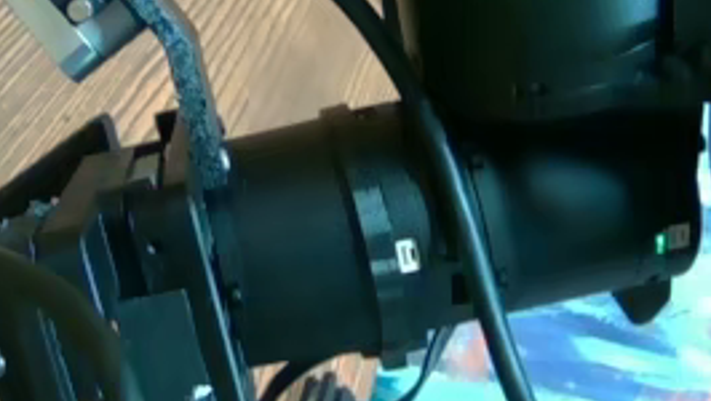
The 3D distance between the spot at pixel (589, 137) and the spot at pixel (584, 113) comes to 0.007 m.
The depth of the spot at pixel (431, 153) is 0.192 m.
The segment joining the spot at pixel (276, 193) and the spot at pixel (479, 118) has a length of 0.046 m.
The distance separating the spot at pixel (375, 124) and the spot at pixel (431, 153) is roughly 0.018 m.
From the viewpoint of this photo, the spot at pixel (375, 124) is 0.204 m away.
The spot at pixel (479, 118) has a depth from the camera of 0.191 m.
